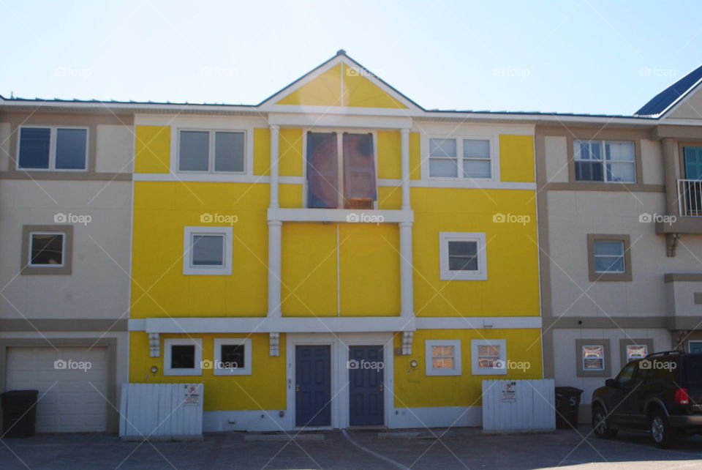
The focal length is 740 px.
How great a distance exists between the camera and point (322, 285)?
64.6 feet

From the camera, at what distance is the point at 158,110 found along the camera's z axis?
19.7m

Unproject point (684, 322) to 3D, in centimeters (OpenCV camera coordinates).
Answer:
(925, 243, 2050)

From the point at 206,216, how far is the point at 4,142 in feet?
18.6

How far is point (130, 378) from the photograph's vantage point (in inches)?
746

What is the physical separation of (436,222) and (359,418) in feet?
18.7

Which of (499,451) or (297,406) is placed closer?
(499,451)

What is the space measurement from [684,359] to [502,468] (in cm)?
449

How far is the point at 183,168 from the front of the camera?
65.3ft

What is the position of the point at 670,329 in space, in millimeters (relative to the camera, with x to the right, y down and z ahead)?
(8973, 2635, 20703)

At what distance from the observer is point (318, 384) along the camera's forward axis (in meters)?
19.5

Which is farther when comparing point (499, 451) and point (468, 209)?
point (468, 209)

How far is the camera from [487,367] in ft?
66.2

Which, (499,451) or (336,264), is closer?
(499,451)

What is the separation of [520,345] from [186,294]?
9140 millimetres

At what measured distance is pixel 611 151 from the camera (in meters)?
21.6

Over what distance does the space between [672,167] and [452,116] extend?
6636 mm

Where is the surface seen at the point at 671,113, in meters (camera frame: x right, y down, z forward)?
(9.30, -3.53, 21.41)

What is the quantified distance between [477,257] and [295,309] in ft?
17.3

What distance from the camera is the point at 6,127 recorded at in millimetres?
19562

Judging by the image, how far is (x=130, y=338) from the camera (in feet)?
62.6
